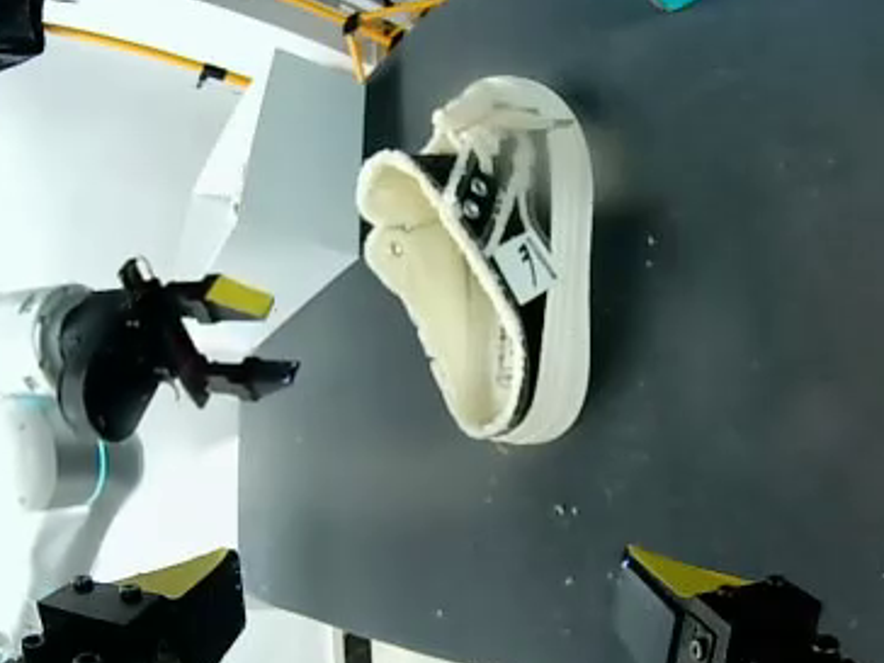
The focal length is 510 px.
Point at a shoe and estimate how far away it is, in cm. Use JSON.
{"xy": [482, 217], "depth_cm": 26.5}
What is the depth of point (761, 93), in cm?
20.8
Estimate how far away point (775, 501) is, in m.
0.191
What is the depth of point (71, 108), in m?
1.372
